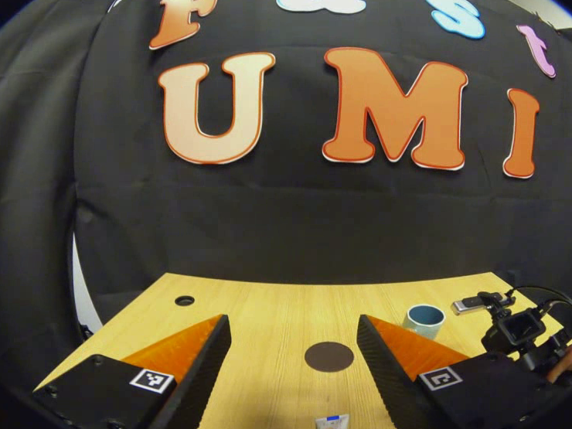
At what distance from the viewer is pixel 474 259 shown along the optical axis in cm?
73.5

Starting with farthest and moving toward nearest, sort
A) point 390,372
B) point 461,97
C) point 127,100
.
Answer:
1. point 127,100
2. point 461,97
3. point 390,372

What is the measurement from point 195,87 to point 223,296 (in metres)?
0.748

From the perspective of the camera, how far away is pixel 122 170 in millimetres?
710

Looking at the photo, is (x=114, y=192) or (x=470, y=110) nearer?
(x=470, y=110)

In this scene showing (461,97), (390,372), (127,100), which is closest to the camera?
(390,372)

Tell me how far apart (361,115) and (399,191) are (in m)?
0.273

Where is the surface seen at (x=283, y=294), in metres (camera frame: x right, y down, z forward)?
(-0.010, 0.290, 0.746)

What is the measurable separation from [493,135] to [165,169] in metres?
1.086

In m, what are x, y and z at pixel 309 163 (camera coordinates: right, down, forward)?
(0.065, -0.161, 0.663)

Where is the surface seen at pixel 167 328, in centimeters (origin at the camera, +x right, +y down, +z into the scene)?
(-32.1, 34.9, 53.9)

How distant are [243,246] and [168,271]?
0.353 meters

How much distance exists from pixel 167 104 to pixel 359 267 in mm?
886

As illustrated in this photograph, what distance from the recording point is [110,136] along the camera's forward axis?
0.666 metres

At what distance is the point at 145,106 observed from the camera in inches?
26.37

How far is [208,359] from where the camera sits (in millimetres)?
98

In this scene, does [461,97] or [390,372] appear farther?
[461,97]

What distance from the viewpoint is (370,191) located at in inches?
26.56

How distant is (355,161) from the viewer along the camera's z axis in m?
0.641

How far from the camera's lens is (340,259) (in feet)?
2.532

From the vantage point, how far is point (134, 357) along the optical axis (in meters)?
0.080

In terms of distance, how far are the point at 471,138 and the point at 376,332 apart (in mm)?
760

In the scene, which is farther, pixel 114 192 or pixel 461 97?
pixel 114 192
